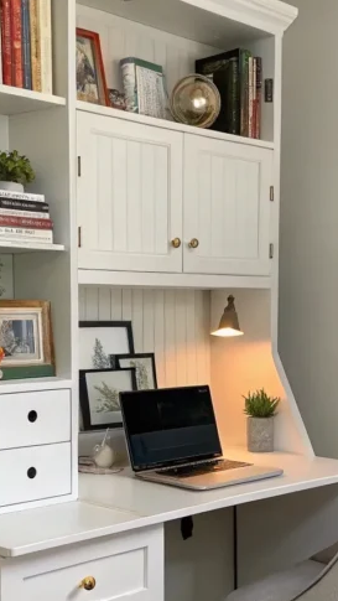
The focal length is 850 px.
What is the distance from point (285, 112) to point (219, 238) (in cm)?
90

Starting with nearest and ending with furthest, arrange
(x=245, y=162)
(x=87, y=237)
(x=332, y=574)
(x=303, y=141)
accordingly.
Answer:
(x=332, y=574) → (x=87, y=237) → (x=245, y=162) → (x=303, y=141)

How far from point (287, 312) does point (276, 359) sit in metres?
0.53

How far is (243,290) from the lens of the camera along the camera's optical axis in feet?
9.49

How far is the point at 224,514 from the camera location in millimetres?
3158

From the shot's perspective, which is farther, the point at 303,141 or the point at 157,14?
the point at 303,141

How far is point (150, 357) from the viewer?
284 cm

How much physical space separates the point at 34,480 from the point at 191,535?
3.56 feet

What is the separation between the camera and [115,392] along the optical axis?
8.87 feet

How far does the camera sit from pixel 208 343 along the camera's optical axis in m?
3.05

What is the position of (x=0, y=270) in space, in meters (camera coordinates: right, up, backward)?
(-0.46, 0.08, -2.33)

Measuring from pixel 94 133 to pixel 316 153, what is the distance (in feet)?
3.82

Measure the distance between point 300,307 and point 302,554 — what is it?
3.09 feet

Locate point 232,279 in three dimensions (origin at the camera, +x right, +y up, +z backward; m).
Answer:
(0.20, 0.06, -2.70)

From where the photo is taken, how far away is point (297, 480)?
2373 mm

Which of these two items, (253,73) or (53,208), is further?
(253,73)

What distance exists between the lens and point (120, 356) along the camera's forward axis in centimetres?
275

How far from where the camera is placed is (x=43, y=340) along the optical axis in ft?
7.21

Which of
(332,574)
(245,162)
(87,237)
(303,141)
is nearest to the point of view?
(332,574)

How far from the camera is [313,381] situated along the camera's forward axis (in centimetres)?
320

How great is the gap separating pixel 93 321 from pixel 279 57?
3.43ft

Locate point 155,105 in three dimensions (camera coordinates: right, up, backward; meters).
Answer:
(-0.04, 0.59, -2.70)
